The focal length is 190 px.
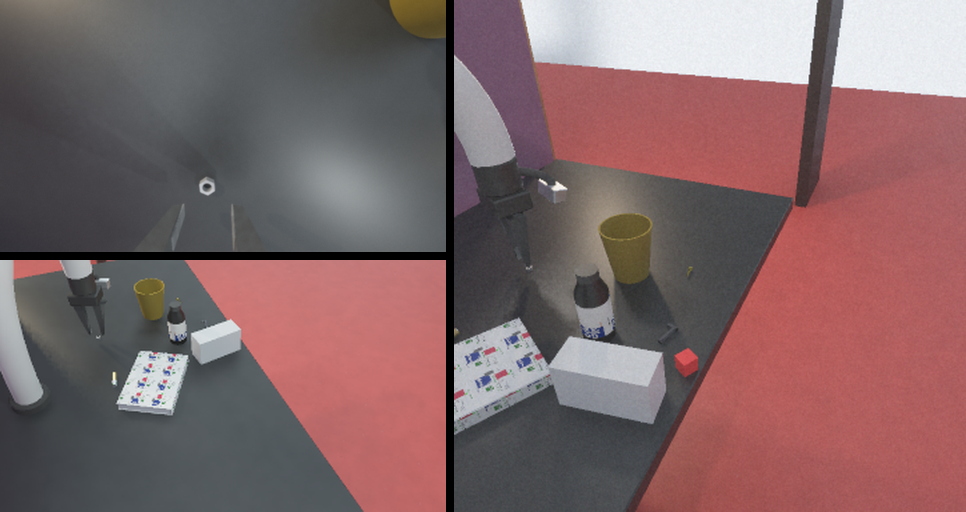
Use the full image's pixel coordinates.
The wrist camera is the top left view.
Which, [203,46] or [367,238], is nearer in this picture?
[203,46]

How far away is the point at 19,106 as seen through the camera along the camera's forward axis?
0.119 meters

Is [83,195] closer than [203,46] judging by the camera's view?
No

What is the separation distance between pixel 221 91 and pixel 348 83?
79 mm

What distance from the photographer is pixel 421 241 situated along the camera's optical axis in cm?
14.0

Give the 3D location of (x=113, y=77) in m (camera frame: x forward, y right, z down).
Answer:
(0.115, -0.067, -0.030)

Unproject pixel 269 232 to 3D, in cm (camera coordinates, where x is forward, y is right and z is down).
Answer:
(13.8, 3.4, 7.9)

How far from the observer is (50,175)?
128 mm

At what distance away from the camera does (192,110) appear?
0.119m

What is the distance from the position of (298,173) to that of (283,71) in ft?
0.226

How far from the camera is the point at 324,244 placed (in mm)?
140

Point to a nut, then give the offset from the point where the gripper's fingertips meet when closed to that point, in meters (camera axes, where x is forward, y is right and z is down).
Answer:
(206, 189), offset (0.016, -0.002, -0.006)

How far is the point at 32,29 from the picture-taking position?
11.0cm

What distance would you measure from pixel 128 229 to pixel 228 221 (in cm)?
7.3

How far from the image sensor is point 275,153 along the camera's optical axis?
4.93 inches

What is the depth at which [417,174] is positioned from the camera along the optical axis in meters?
0.129

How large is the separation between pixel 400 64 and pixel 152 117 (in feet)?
0.514
